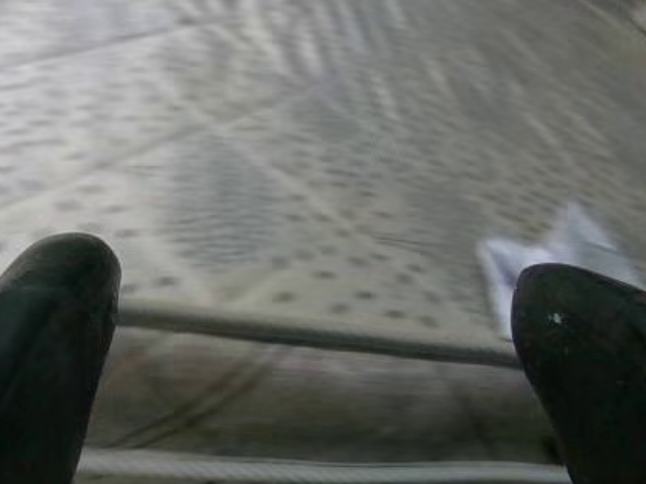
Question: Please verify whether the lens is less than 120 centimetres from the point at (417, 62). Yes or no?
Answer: Yes

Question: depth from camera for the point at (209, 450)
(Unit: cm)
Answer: 27.0

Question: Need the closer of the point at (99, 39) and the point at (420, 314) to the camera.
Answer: point at (420, 314)

